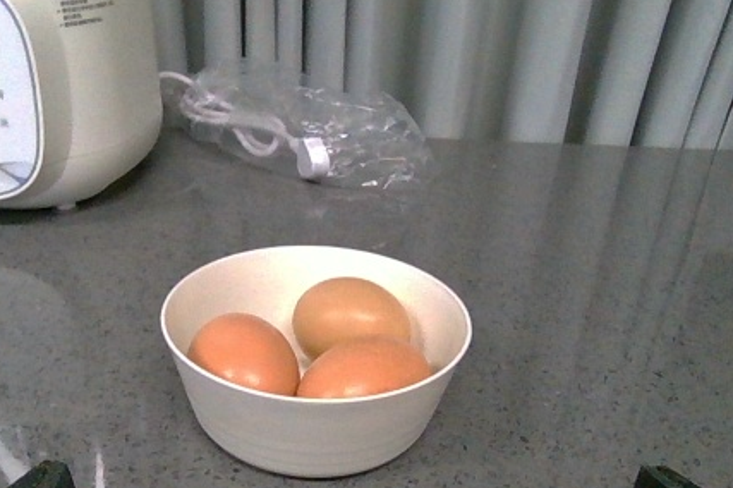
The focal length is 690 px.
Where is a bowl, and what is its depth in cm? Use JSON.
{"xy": [285, 433], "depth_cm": 23.3}
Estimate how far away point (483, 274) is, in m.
0.41
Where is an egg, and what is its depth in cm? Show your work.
Location: (239, 347)
Edges: (202, 328), (299, 376)
Span in pixels = √((299 - 202)² + (376 - 328)²) = 108 px
Actual span ≈ 4.3 cm
Depth = focal length × actual span / span in pixels = 690 × 4.3 / 108 = 27.5 cm
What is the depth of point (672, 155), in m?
0.65
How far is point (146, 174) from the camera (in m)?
0.57
